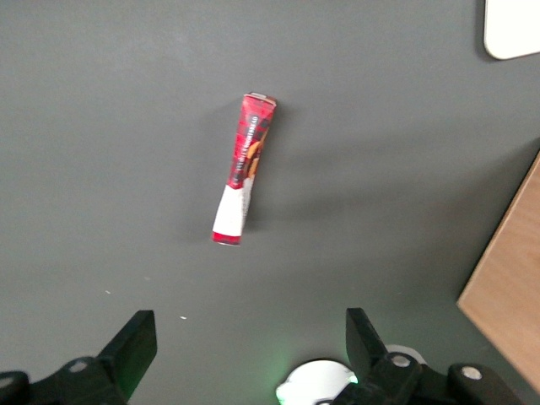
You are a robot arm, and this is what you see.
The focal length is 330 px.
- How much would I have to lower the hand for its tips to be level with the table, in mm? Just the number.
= 392
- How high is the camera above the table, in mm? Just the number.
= 525
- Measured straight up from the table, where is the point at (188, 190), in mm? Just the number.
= 0
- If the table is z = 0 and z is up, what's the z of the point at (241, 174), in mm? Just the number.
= 103
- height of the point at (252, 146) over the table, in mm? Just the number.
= 99
